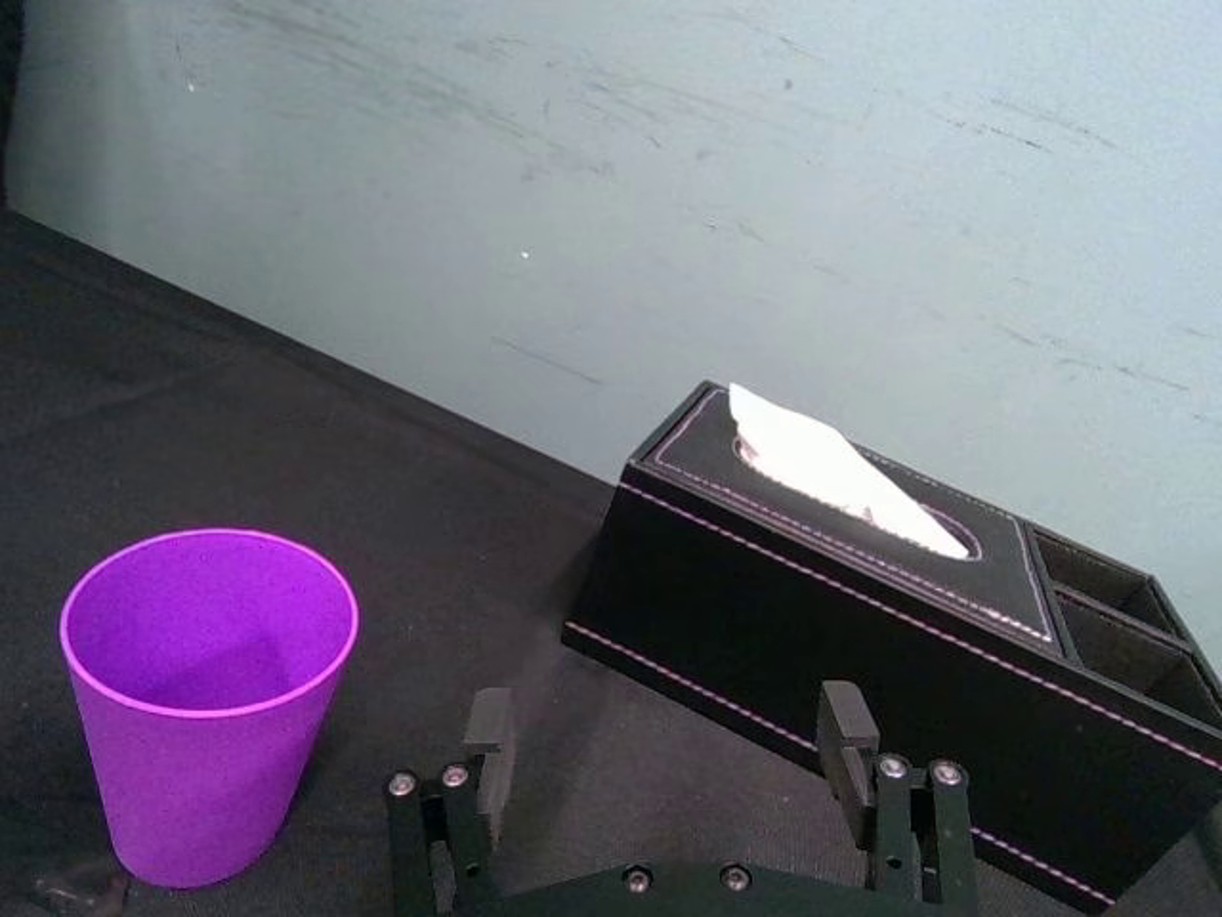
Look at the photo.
The object referred to as the purple cup @ (205, 639) is roughly 9.1cm long.
The photo places the purple cup @ (205, 639) at a depth of 21.7cm.
